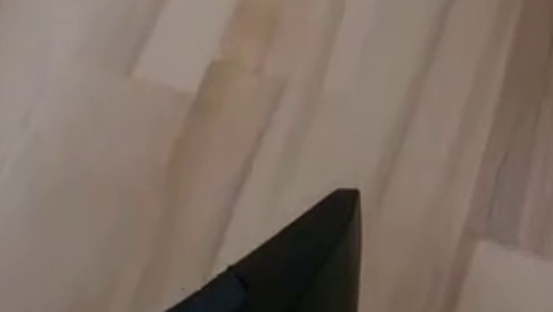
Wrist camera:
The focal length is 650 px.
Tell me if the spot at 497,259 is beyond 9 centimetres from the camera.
yes
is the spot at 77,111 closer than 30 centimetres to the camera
yes
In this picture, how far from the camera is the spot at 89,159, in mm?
215
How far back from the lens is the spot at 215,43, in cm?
21.7
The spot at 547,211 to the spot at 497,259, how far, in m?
0.021
